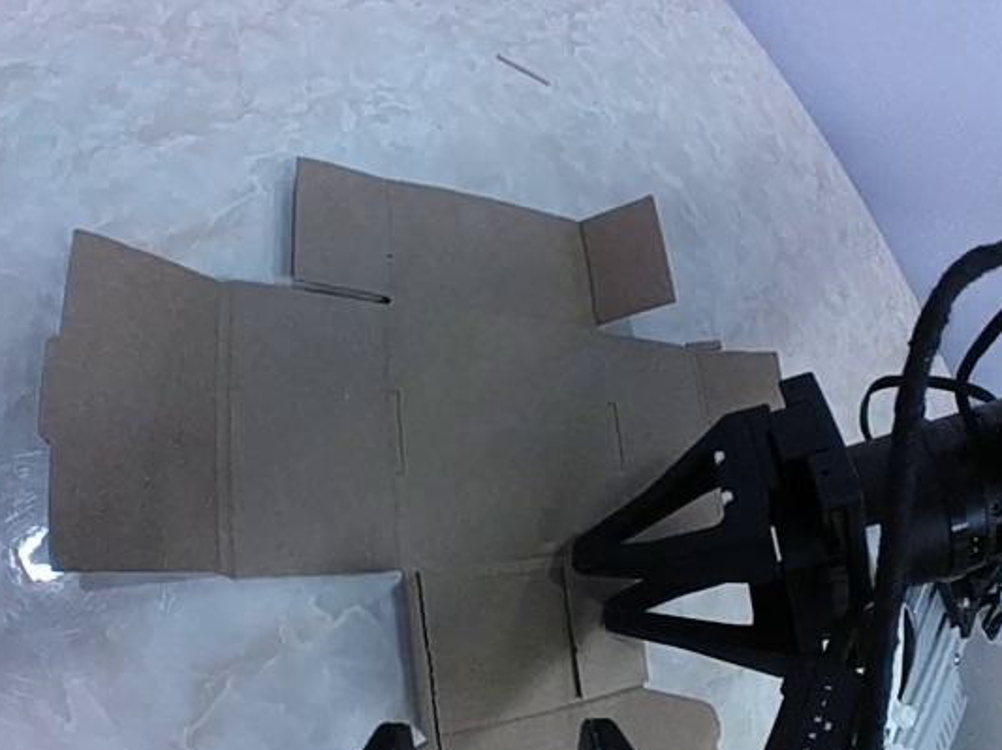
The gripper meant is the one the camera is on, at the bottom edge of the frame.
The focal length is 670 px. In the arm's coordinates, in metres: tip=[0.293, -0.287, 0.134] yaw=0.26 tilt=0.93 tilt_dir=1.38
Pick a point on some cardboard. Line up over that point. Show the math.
Cardboard: at (423, 412)
Spot straight below the gripper: (298, 696)
Offset right in the image ≈ 0.042 m
Offset up in the image ≈ 0.105 m
Image right, in the arm's axes = (cos(yaw), sin(yaw)) = (cos(0.26), sin(0.26)) = (0.966, 0.257)
Image up, in the arm's axes = (-sin(yaw), cos(yaw)) = (-0.257, 0.966)
Move = offset right * image right + offset up * image up = 0.042 * (0.966, 0.257) + 0.105 * (-0.257, 0.966) = (0.014, 0.112) m
New position = tip + move = (0.293, -0.287) + (0.014, 0.112) = (0.307, -0.175) m
Length of the move = sqrt(0.014^2 + 0.112^2) = 0.113 m
Lined up already (within 0.02 m)? 0.113 >= 0.02, so no
